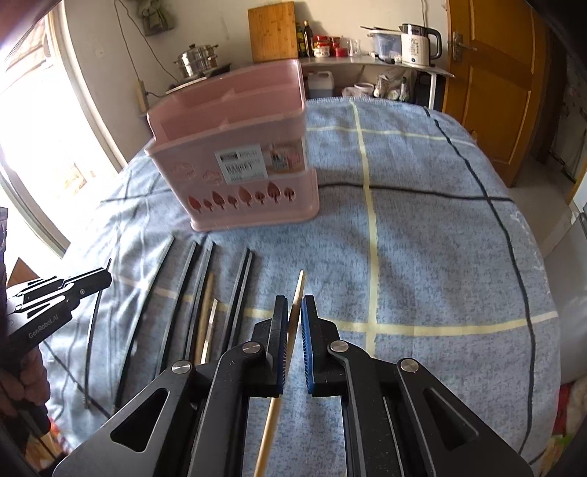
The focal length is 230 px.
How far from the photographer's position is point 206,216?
0.754 feet

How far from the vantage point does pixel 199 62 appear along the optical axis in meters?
0.929

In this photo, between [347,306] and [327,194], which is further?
[327,194]

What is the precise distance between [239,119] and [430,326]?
0.237 m

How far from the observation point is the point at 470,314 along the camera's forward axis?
0.439ft

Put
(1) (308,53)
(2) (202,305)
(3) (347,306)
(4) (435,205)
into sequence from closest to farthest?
(3) (347,306) → (2) (202,305) → (4) (435,205) → (1) (308,53)

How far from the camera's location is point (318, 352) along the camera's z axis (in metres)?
0.074

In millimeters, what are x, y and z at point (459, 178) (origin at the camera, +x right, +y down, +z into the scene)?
(219, -88, 225)

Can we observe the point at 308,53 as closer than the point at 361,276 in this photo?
No

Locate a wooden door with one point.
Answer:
(503, 73)

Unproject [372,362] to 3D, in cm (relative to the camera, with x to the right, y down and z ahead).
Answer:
(2.6, 3.8, 6.4)

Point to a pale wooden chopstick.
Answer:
[299,284]

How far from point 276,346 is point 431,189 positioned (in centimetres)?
24.4

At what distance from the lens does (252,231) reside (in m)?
0.224

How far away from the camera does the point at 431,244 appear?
0.177 meters

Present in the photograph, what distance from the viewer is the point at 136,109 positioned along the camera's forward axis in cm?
100.7

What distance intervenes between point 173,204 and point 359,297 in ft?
0.866

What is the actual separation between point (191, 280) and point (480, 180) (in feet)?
1.222

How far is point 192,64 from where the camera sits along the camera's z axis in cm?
93.1
